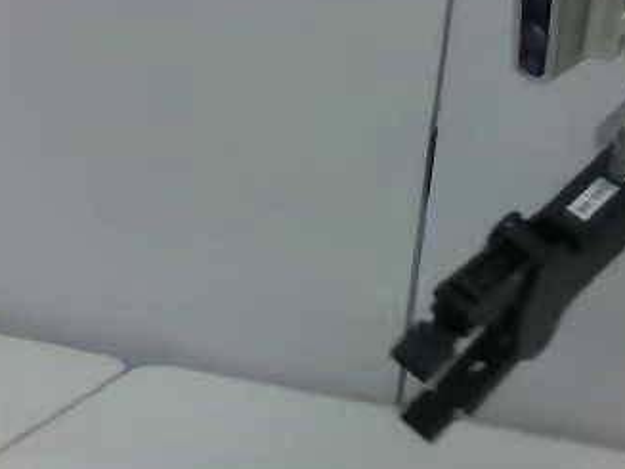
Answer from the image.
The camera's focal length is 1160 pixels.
Operator: the camera and pixel x=444, y=14 more than 70 inches apart?
Robot: No
Operator: What's the range from the camera to pixel x=21, y=150? Report lengths in inches. Round it.
Robot: Close to 35 inches.
Operator: Report the depth value at the plain pale wall at x=153, y=41. Report lengths in inches. Round it.
Robot: 34 inches, roughly.
Operator: Judge whether pixel x=299, y=242 lies more than 60 inches away from the camera.
Robot: No
Operator: How far does the plain pale wall at x=153, y=41 sit from pixel x=482, y=186? Report lengths in inches. Round it.
Robot: 10 inches
Operator: What distance separates pixel x=603, y=351 from the camera? Report lengths in inches. Round it.
Robot: It's roughly 33 inches from the lens.
